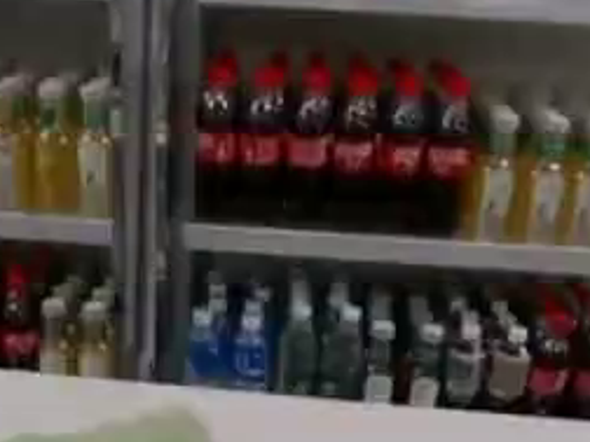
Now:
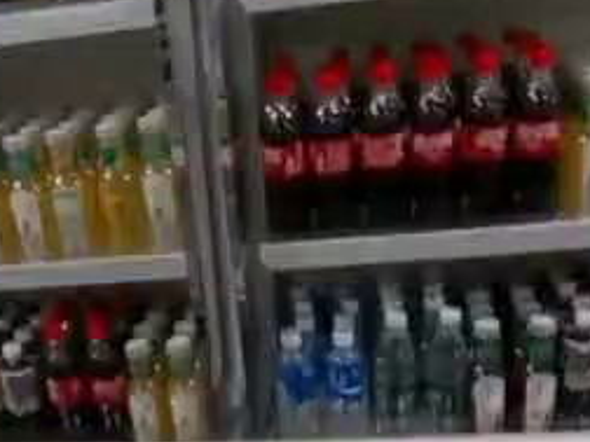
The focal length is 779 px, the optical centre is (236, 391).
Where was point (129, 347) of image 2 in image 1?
[46, 305]
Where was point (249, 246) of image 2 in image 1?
[173, 224]
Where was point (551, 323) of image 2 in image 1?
[440, 333]
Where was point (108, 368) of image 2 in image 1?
[23, 324]
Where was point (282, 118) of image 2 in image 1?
[218, 107]
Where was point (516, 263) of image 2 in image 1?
[415, 273]
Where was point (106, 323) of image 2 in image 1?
[26, 280]
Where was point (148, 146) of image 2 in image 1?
[88, 113]
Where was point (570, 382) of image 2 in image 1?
[450, 388]
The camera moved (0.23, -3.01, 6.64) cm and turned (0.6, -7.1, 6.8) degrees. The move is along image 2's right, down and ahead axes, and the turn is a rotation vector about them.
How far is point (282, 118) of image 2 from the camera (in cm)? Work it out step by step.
Same point in image 1: (218, 107)
Lens distortion: small
Corrected for the turn = (218, 107) rotated by (-0.6, 7.1, -6.8) degrees = (281, 114)
Parallax in y = 114 - 118 = -4 px, too small to triangulate
Depth by eye ≈ 110.6 cm
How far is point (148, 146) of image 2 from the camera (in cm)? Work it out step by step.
Same point in image 1: (88, 113)
Lens distortion: small
Corrected for the turn = (88, 113) rotated by (-0.6, 7.1, -6.8) degrees = (156, 140)
Parallax in x = 156 - 148 = 8 px, too small to triangulate
Depth by eye ≈ 115.2 cm
